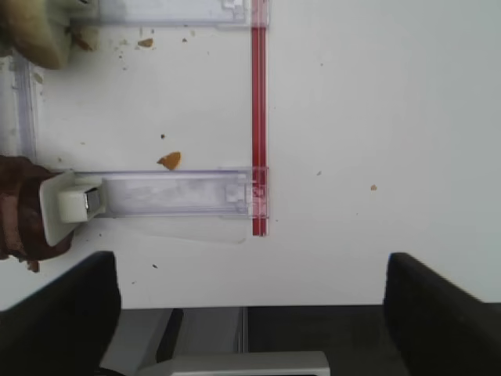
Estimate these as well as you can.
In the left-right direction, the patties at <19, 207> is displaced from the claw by one hundred thirty-two millimetres left.
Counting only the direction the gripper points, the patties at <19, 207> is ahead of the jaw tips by one hundred millimetres.
